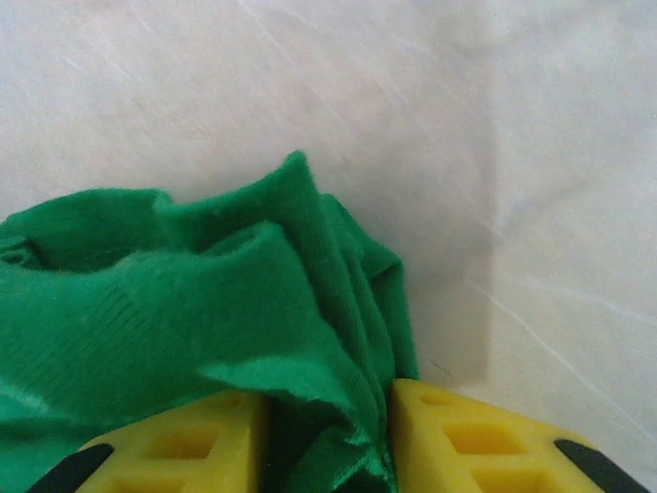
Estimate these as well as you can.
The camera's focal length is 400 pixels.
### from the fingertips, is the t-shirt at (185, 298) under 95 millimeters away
Yes.

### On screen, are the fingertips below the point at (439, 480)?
No.

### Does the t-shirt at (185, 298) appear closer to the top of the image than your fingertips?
Yes.

